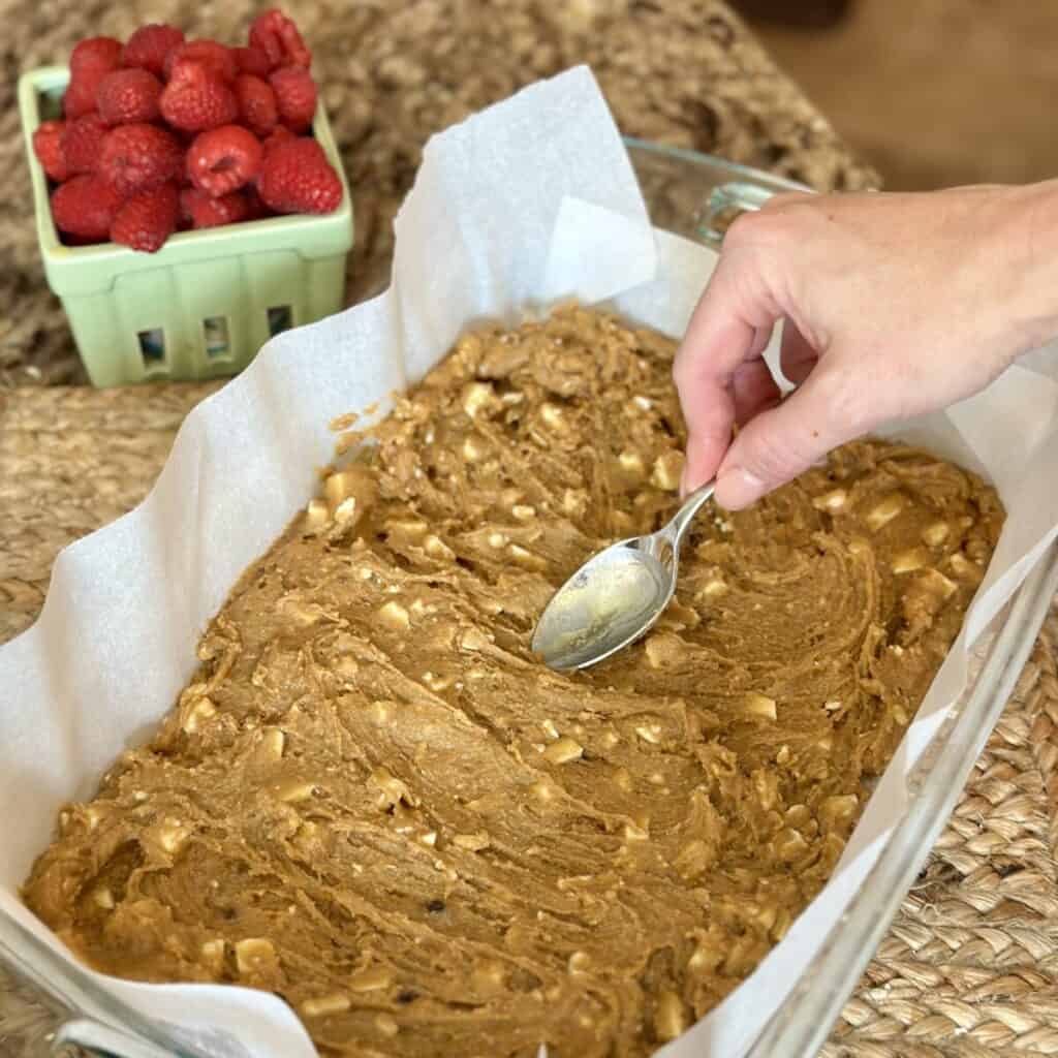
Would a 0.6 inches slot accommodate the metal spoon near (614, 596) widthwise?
no

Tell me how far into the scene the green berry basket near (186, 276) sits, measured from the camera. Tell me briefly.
Looks like 26.9 inches.

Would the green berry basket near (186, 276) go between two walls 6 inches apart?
yes

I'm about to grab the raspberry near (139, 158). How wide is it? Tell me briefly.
Roughly 0.8 inches.

